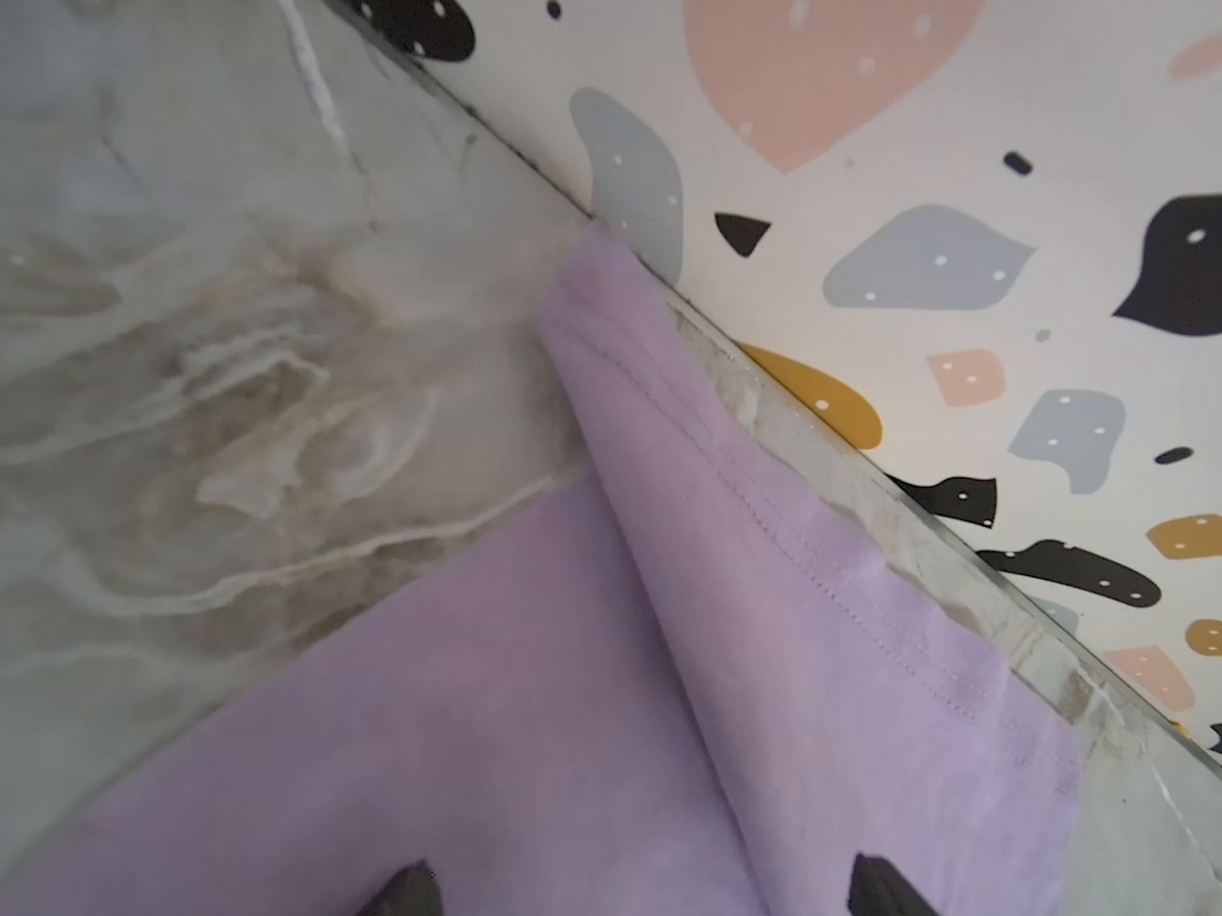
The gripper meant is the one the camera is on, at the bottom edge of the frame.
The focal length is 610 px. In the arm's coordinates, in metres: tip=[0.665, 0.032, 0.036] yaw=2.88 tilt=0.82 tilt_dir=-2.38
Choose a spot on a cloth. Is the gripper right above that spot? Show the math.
Cloth: at (663, 703)
Going straight down, the gripper lands at: (584, 876)
Error right in the image ~ 0.016 m
Error up in the image ~ 0.028 m
Image right, in the arm's axes = (cos(yaw), sin(yaw)) = (cos(2.88), sin(2.88)) = (-0.966, 0.259)
Image up, in the arm's axes = (-sin(yaw), cos(yaw)) = (-0.259, -0.966)
Move = error right * image right + error up * image up = 0.016 * (-0.966, 0.259) + 0.028 * (-0.259, -0.966) = (-0.023, -0.023) m
Goal = tip + move = (0.665, 0.032) + (-0.023, -0.023) = (0.642, 0.009) m
Length of the move = sqrt((-0.023)**2 + (-0.023)**2) = 0.033 m
Lined up (within 0.02 m)? 0.033 >= 0.02, so no
